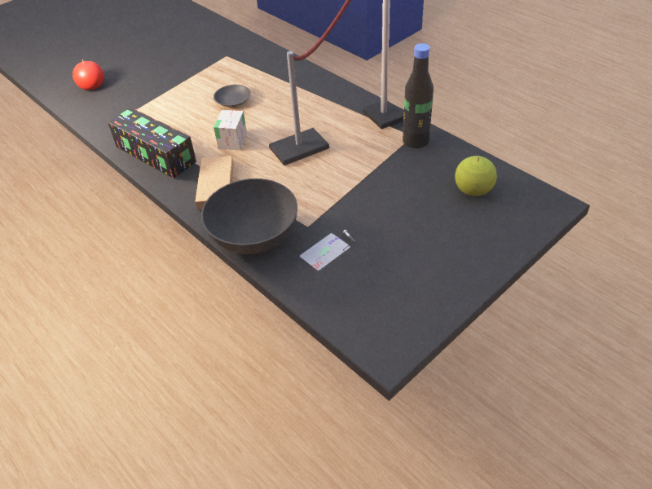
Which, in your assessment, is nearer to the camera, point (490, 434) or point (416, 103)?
point (416, 103)

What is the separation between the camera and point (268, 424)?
1.668 meters

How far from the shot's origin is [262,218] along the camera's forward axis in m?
1.281

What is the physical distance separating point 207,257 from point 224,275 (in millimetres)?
101

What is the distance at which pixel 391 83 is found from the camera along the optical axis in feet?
9.033

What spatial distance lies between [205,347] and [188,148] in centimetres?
68.8

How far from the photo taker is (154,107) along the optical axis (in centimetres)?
158.1

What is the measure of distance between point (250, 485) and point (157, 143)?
2.790 ft

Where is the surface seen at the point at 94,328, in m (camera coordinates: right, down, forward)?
(-0.696, 0.254, 1.912)

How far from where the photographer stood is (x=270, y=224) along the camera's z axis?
127.0 cm

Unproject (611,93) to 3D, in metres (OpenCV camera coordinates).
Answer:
(1.181, -0.625, 2.625)

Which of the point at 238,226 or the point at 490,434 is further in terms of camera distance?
the point at 490,434

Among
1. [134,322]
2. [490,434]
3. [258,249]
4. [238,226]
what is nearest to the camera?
[258,249]

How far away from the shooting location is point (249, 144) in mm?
1460

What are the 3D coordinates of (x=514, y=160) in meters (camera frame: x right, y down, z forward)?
(0.701, -0.314, 2.360)

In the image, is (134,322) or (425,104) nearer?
(425,104)

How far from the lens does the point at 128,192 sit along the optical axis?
2.337m

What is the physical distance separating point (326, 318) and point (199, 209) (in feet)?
1.275

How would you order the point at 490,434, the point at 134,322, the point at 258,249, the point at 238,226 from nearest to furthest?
the point at 258,249 < the point at 238,226 < the point at 490,434 < the point at 134,322

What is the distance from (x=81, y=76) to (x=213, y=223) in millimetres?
664

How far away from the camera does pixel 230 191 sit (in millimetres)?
1268

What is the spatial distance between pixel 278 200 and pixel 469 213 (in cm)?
38.5

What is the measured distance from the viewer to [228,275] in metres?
2.035
